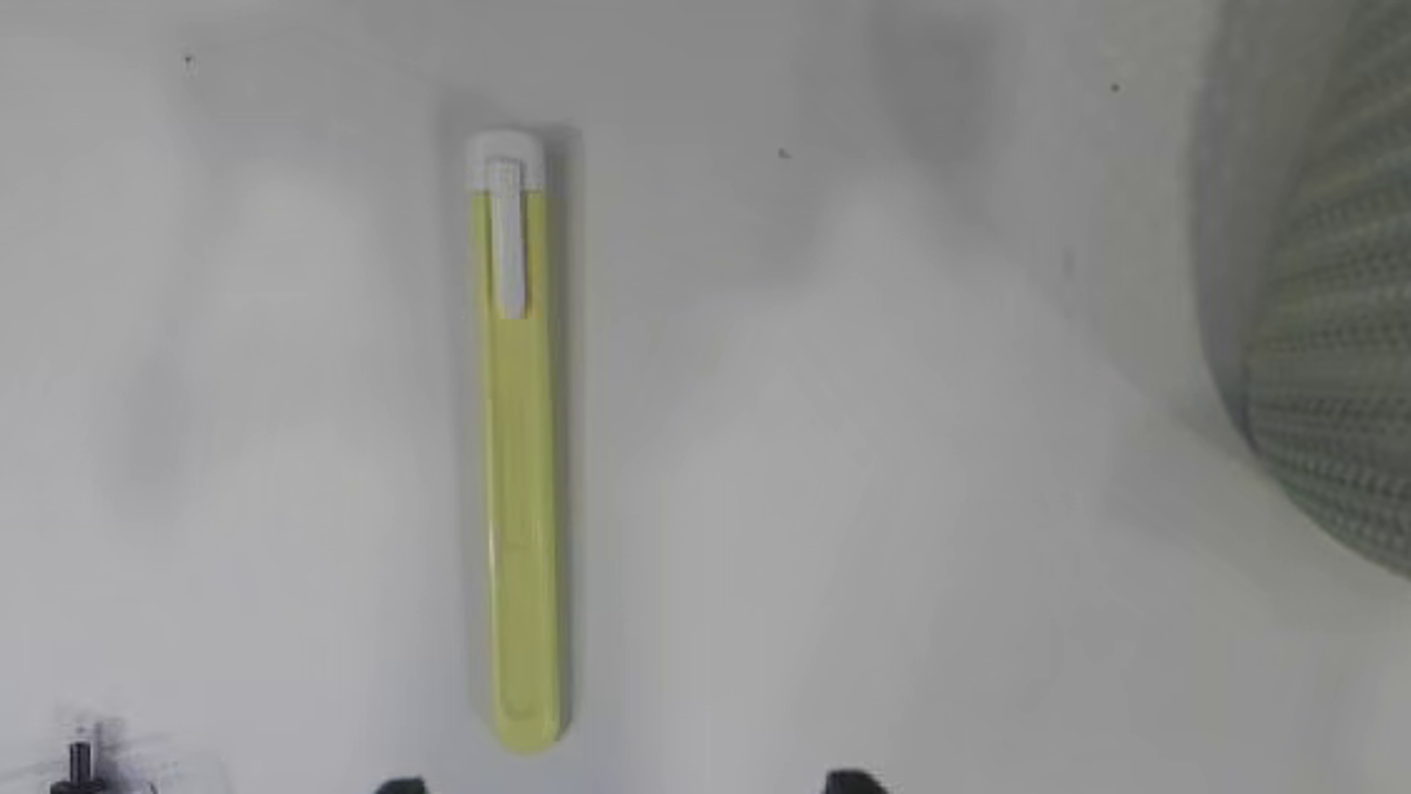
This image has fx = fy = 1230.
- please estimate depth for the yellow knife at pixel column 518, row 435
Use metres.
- 0.251 m
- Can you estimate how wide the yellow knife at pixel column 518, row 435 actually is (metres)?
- 0.016 m
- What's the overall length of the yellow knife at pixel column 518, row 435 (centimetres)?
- 12.7 cm
